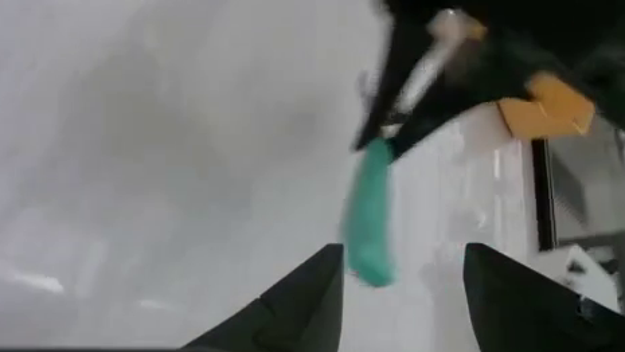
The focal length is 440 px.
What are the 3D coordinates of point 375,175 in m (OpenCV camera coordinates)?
(0.026, 0.000, 0.178)

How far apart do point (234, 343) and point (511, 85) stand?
15.9cm

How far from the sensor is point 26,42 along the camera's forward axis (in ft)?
0.62

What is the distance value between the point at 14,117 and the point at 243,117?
0.351ft

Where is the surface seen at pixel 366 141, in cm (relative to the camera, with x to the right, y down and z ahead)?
(2.7, -1.7, 21.1)

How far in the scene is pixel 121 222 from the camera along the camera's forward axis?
196mm

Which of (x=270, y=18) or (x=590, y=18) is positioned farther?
(x=270, y=18)

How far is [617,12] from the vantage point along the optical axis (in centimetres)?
10.7

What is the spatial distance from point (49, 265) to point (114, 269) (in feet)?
0.08

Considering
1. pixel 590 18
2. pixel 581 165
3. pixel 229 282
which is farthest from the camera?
pixel 581 165

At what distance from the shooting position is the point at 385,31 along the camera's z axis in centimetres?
38.5

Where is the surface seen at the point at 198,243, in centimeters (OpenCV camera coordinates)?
(-5.5, 3.3, 21.7)

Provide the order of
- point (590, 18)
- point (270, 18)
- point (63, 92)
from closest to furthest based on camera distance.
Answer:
point (590, 18)
point (63, 92)
point (270, 18)

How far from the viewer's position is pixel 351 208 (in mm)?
159

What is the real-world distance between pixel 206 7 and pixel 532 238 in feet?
1.51

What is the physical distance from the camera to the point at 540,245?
526 mm

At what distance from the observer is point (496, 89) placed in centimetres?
17.6

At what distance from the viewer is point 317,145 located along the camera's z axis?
0.956 ft

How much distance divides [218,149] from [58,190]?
0.08 m

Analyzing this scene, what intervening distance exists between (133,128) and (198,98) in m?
0.04

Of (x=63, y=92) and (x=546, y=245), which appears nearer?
(x=63, y=92)

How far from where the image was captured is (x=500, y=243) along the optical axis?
0.45m
